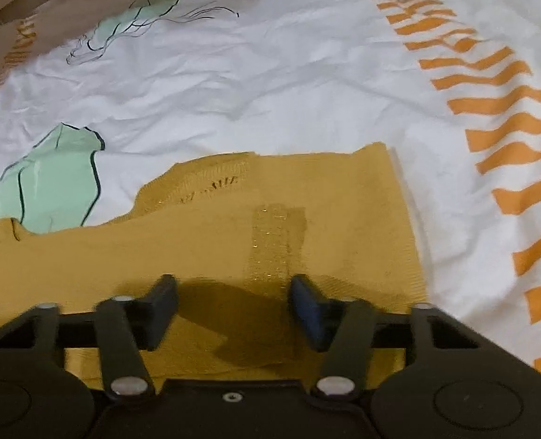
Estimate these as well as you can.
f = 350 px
Q: i need the depth for the spot at (498, 262)
A: 0.132 metres
Q: The spot at (494, 27) closer than the spot at (513, 208)? Answer yes or no.
A: No
Q: Which is the far one, the spot at (86, 81) or the spot at (234, 150)?
A: The spot at (86, 81)
Q: What distance separates the spot at (213, 424) from the camera?
A: 0.050 metres
Q: So how far away from us is the spot at (415, 292) in this picture?
A: 0.128 metres
Q: Let me check the distance from the spot at (498, 262) to the spot at (234, 150).
A: 0.159 metres
